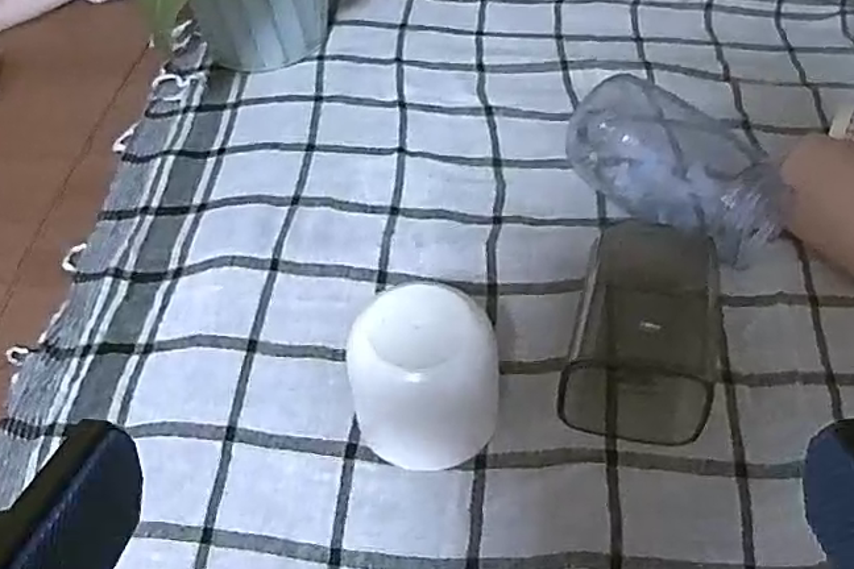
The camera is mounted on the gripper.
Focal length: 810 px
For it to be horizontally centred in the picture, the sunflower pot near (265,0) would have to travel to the right.
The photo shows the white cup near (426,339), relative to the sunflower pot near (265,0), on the right.
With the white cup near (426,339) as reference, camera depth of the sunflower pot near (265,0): farther.
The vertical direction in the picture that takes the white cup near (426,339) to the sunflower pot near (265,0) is up.
